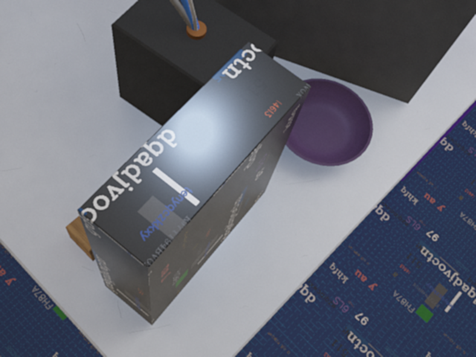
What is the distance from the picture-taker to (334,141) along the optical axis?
61.5cm

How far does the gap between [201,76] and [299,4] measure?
15.5 centimetres

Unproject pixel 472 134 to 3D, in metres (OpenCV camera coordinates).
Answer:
(0.730, -0.135, 1.754)

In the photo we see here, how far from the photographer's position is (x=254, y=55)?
0.409 m

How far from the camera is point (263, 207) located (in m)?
0.576

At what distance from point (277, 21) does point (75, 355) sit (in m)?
1.042

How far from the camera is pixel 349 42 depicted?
59.6 cm

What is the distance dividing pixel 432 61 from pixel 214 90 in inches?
11.58

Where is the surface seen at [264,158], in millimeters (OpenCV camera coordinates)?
(21, -15, 439)

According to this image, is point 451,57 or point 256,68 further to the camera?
point 451,57

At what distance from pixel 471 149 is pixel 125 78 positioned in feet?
4.701

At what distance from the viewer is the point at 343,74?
643 mm

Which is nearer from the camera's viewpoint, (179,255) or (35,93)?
(179,255)

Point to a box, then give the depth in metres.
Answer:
(192, 181), 0.362 metres

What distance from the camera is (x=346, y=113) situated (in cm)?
62.8

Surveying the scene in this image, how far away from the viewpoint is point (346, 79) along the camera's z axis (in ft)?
2.132

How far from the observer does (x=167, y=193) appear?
1.168ft

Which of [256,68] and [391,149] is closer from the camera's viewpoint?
[256,68]
